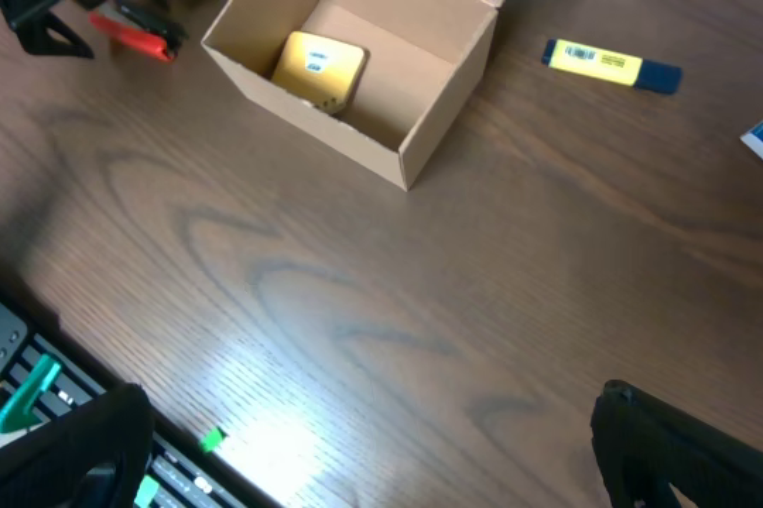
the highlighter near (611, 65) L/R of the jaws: right
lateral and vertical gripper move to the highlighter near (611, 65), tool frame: right by 22 cm / up by 5 cm
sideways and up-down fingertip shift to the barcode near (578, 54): right by 19 cm / up by 6 cm
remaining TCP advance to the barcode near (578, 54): 38 cm
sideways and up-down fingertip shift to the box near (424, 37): right by 5 cm / up by 8 cm
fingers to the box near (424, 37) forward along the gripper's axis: 40 cm
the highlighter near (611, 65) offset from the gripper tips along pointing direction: 37 cm
